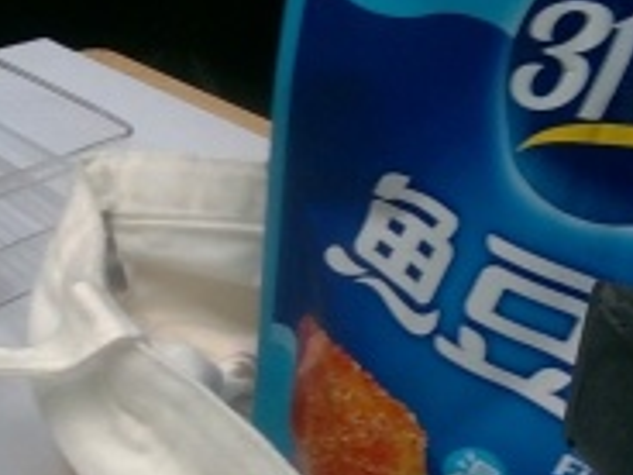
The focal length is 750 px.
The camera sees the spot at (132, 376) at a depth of 20.8 centimeters.
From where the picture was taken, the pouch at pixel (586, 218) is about 18.9 centimeters away.
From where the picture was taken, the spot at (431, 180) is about 20.8 centimeters away.
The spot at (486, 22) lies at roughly 19.1 centimeters from the camera.
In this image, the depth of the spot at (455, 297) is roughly 20.6 centimeters.
